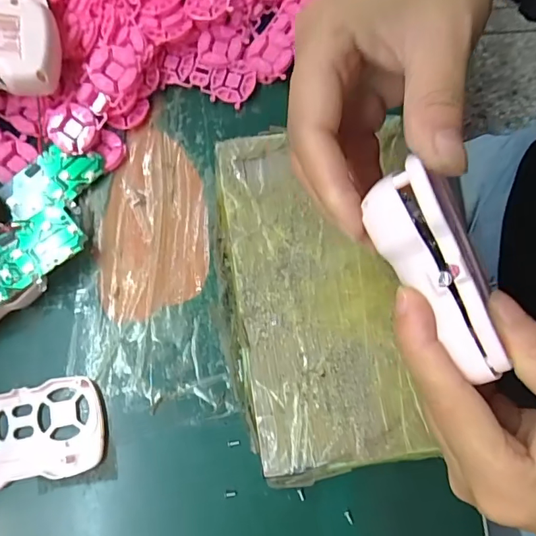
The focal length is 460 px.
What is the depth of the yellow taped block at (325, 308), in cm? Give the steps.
Edge pixels: (275, 133), (351, 470)
Actual span ~ 20.5 cm
Apparent span = sqrt((351 - 275)**2 + (470 - 133)**2) = 345 px
Distance = focal length * actual span / apparent span = 460 * 20.5 / 345 = 27.3 cm
